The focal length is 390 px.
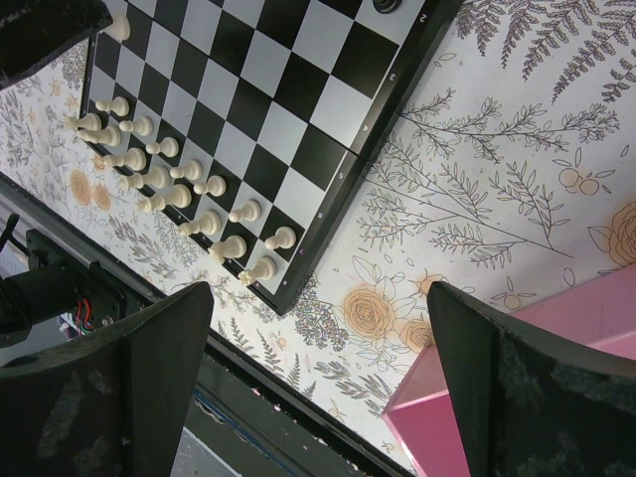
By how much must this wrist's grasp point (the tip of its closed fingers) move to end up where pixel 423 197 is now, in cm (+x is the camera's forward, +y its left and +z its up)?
(9.2, -6.5, 4.8)

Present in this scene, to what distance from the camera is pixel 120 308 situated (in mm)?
443

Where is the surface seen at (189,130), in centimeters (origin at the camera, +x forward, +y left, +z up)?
(30.3, 10.4, 8.8)

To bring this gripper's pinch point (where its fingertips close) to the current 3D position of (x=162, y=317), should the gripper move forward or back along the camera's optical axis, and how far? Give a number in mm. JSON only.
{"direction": "back", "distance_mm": 43}

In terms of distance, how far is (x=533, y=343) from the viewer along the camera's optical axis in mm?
84

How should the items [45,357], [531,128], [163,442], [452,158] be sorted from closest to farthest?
[45,357], [163,442], [531,128], [452,158]

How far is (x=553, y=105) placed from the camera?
0.641 feet

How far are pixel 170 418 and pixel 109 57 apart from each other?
0.332 meters

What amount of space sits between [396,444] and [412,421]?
107 mm

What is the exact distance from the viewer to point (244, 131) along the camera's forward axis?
0.906 feet

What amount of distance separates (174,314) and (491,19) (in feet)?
0.681

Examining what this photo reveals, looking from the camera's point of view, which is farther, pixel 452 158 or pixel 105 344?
pixel 452 158

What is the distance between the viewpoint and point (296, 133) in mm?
255

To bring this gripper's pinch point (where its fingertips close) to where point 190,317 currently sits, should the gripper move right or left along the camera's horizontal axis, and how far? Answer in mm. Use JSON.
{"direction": "left", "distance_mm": 41}

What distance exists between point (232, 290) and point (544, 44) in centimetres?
28.7

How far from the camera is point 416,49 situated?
0.679 feet

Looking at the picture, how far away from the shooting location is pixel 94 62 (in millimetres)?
340

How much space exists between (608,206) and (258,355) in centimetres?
28.6

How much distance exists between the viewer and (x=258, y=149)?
0.899 feet

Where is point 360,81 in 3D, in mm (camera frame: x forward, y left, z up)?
(225, -22, 93)

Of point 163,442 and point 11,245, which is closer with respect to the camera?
point 163,442

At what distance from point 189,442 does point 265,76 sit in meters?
0.413

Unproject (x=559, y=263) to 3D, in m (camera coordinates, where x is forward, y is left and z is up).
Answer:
(0.212, -0.131, -0.012)

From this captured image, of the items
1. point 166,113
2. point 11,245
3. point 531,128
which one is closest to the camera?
point 531,128

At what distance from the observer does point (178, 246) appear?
37.3 centimetres

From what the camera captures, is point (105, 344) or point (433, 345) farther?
point (433, 345)

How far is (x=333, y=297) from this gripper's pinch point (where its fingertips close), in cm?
14.9
